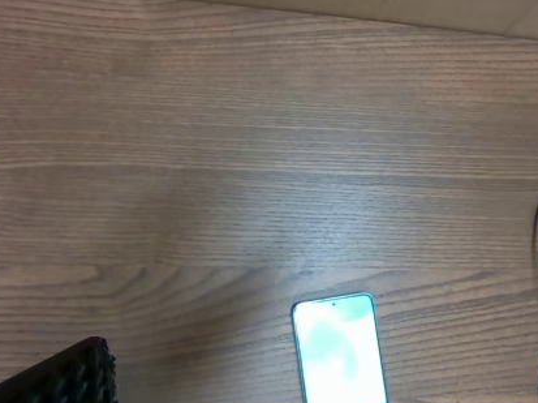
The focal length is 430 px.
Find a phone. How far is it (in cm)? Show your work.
Location: (335, 321)
Endpoints: (302, 379), (382, 367)
Size in pixels = sqrt((382 - 302)^2 + (379 - 367)^2) = 81 px
Physical size ≈ 7.4 cm
Distance from the camera = focal length * physical size / size in pixels = 430 * 7.4 / 81 = 39.3 cm
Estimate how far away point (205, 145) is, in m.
0.393
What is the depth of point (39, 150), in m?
0.368
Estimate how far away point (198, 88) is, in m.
0.399
